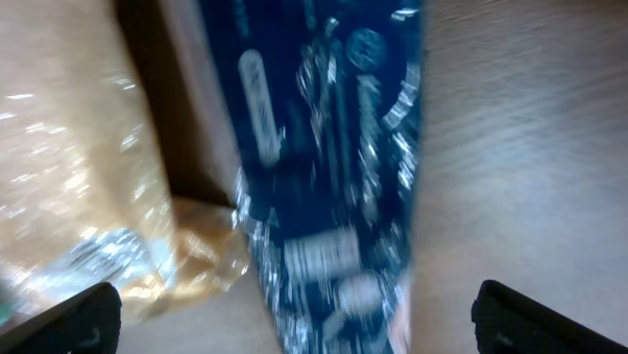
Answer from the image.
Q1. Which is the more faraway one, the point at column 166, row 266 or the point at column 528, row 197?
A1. point at column 528, row 197

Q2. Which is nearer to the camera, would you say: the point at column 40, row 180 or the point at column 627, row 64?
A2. point at column 40, row 180

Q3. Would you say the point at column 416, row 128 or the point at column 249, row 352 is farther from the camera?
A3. point at column 249, row 352

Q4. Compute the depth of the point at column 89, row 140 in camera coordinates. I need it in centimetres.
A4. 12.8

